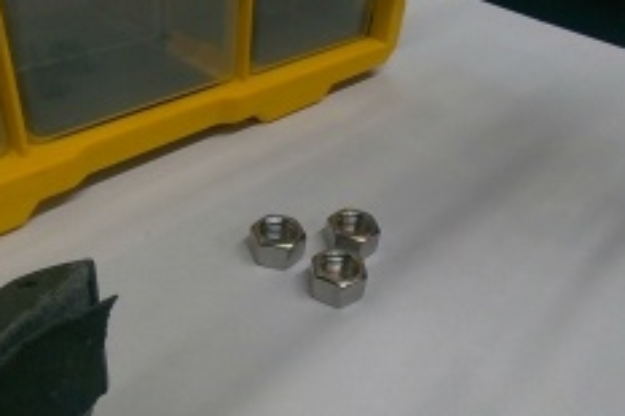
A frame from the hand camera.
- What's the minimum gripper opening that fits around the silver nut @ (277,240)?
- 2.3 centimetres.
